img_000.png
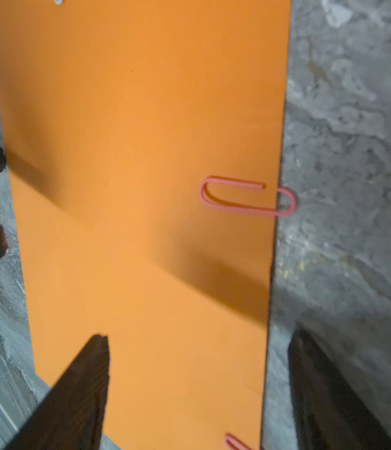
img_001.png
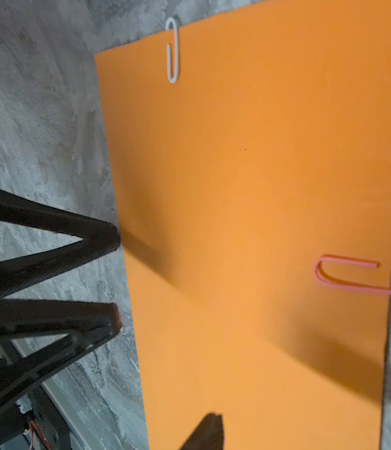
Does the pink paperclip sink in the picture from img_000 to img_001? yes
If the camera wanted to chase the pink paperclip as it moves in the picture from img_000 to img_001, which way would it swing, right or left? right
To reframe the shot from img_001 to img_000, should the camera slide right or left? right
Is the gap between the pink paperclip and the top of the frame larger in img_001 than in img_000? yes
